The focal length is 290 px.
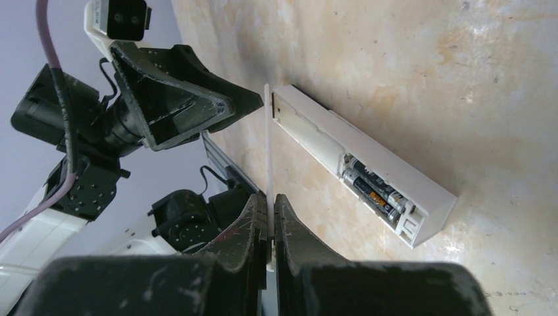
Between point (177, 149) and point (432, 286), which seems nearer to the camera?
point (432, 286)

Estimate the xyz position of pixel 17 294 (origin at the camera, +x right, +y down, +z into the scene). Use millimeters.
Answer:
(-328, 168, 353)

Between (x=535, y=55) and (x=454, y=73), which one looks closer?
(x=535, y=55)

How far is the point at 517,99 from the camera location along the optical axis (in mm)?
102

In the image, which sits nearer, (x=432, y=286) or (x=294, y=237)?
(x=432, y=286)

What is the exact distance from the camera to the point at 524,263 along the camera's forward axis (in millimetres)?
119

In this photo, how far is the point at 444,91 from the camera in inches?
4.93

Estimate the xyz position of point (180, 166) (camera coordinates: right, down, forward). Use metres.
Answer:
(-0.259, 0.016, 0.747)

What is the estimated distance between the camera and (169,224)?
41.2cm

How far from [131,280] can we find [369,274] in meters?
0.03

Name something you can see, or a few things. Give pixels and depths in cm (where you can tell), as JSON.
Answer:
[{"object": "thin white cover", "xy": [268, 145]}, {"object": "batteries", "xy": [369, 191], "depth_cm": 16.1}]

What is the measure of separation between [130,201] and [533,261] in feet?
2.52

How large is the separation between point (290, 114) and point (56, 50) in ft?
1.93

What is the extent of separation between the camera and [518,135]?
0.10 metres

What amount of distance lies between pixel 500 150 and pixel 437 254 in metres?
0.07

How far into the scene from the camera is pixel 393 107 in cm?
15.4

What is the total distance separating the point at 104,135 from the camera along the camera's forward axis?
0.31 metres

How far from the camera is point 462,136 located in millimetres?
125
